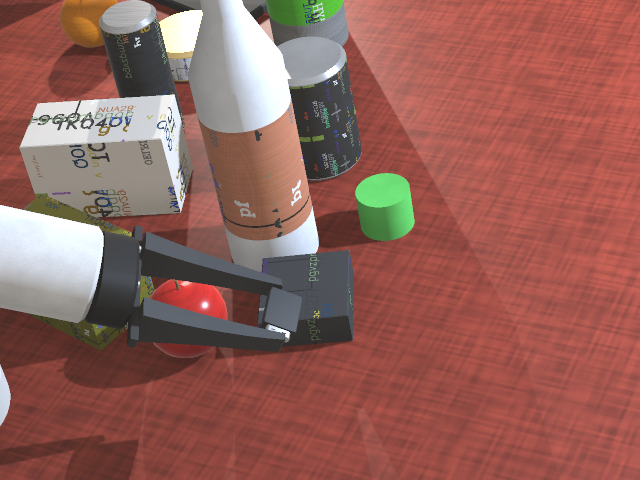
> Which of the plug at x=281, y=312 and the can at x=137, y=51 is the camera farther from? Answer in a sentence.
From the camera's viewpoint, the farther of the plug at x=281, y=312 and the can at x=137, y=51 is the can.
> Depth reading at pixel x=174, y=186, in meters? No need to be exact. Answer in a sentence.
Pixel x=174, y=186 lies at roughly 1.4 meters from the camera.
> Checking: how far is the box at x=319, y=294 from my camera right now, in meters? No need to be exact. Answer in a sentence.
The camera is separated from the box at x=319, y=294 by 1.3 meters.
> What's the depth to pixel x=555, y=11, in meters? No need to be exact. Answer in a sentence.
The range from the camera to pixel x=555, y=11 is 1.6 meters.
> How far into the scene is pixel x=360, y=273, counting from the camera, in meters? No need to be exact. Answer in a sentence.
The depth of pixel x=360, y=273 is 1.3 meters.
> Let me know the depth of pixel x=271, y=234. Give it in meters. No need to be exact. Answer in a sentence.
Pixel x=271, y=234 lies at roughly 1.3 meters from the camera.
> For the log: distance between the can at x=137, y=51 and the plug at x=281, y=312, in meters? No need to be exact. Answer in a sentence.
The vector from the can at x=137, y=51 to the plug at x=281, y=312 has a length of 0.4 meters.
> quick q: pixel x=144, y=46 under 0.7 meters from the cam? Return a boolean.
False
